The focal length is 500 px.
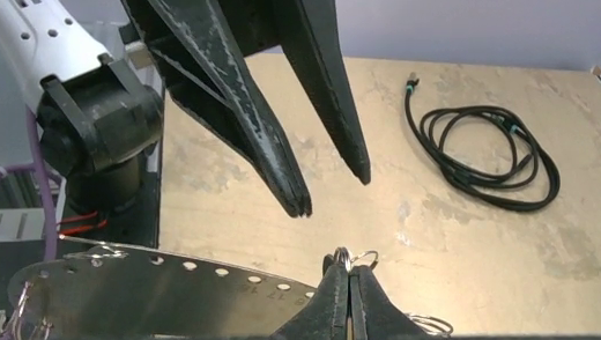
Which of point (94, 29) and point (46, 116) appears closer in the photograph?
point (46, 116)

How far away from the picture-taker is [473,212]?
1.882 ft

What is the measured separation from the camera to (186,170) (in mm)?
559

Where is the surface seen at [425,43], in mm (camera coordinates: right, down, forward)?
(200, -201, 780)

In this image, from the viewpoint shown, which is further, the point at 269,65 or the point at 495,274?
the point at 269,65

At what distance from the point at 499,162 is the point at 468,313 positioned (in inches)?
9.31

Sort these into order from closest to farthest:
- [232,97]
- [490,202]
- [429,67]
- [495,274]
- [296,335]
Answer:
[296,335] < [232,97] < [495,274] < [490,202] < [429,67]

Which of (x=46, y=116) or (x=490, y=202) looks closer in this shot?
(x=46, y=116)

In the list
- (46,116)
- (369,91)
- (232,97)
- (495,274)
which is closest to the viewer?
(232,97)

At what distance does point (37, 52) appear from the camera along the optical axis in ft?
1.31

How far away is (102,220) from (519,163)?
499 mm

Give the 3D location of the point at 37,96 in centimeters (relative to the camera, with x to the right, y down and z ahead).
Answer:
(-19.8, -5.6, 40.4)

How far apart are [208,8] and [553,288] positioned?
1.663 ft

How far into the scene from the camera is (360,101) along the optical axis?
0.68 meters

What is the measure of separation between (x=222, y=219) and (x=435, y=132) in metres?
0.31

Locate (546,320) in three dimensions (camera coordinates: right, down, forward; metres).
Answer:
(0.252, 0.155, 0.487)

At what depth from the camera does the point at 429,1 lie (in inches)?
28.60

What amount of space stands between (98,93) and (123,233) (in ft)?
0.47

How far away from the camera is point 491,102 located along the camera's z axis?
2.384 ft

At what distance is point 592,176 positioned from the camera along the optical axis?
25.52 inches

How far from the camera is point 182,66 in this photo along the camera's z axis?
174mm

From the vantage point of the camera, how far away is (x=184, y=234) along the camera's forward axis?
0.51 metres

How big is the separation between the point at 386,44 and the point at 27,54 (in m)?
0.51
